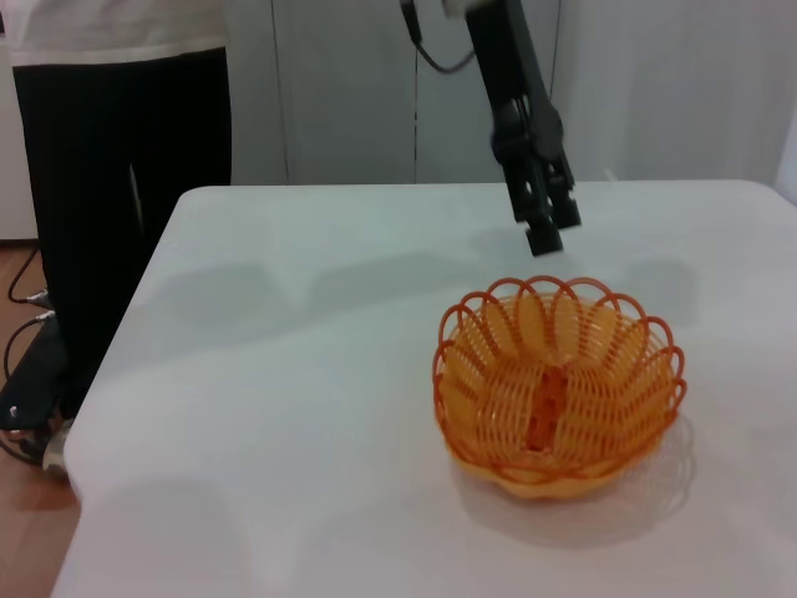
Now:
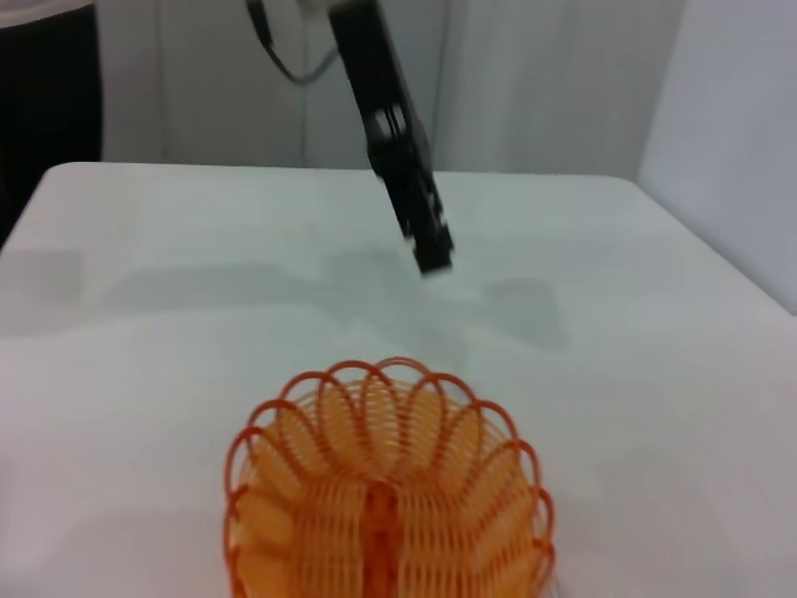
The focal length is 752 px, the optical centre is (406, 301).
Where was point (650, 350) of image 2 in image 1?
[792, 371]
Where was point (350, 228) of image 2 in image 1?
[468, 243]
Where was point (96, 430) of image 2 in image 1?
[235, 451]
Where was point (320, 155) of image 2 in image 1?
[432, 159]
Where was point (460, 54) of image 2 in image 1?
[574, 50]
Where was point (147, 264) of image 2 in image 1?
[276, 285]
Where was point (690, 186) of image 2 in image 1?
out of view
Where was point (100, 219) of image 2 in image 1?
[231, 241]
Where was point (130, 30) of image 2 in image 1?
[250, 47]
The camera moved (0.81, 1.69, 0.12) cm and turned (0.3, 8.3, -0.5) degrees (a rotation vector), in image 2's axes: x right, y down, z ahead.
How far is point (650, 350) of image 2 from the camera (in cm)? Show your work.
In image 1: (792, 371)
Lens distortion: small
Without the rotation = (792, 371) rotated by (-0.3, -8.3, 0.5) degrees = (663, 373)
Shift in y = 373 - 350 = 23 px
Pixels from centre = 373 - 301 = 72 px
Depth = (focal length · move down - pixels from centre · move ahead) / shift = (752 · 1.69 - 72 · 0.12) / 23 = (1270.88 - 8.64) / 23 = 1262.24 / 23 = 54.9 cm
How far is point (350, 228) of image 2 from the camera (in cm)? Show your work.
In image 1: (468, 243)
Lens distortion: small
Without the rotation = (468, 243) rotated by (-0.3, -8.3, 0.5) degrees = (359, 247)
Shift in y = 247 - 228 = 19 px
Pixels from centre = 247 - 301 = -54 px
Depth = (focal length · move down - pixels from centre · move ahead) / shift = (752 · 1.69 - (-54) · 0.12) / 19 = (1270.88 - (-6.48)) / 19 = 1277.36 / 19 = 67.2 cm
